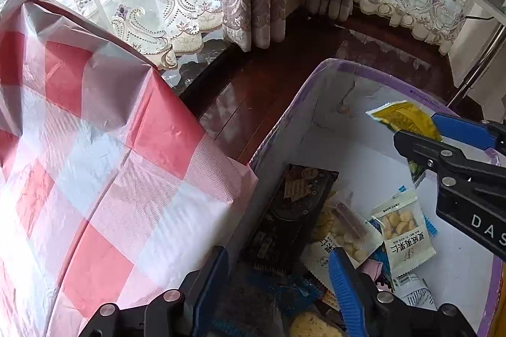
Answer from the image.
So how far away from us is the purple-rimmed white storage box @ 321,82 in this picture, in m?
Estimated at 0.222 meters.
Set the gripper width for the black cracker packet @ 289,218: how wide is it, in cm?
That'd be about 5.4 centimeters.
